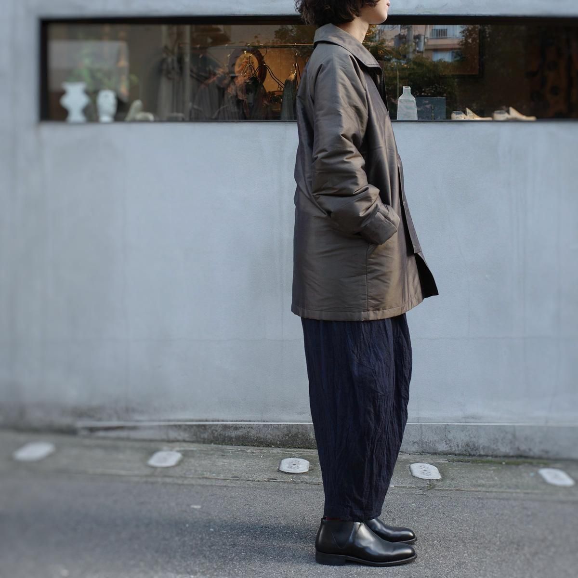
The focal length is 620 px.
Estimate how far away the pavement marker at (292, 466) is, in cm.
278.0
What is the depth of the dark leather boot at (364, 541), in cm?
175.0
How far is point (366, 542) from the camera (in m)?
1.698
